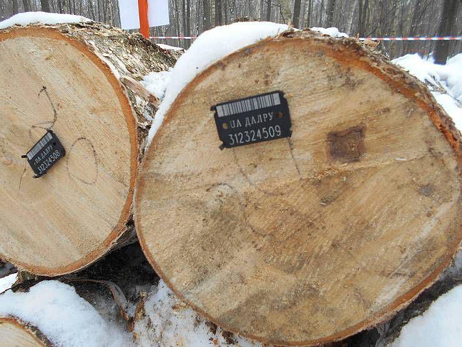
Question: wondering how long the barcode tag @ (253, 119) is
No need to be exact.
Answer: Approximately 8 centimetres.

Question: Tell me the distance between the camera and the barcode tag @ (253, 119). No need to be exact.
Answer: Approximately 49 centimetres.

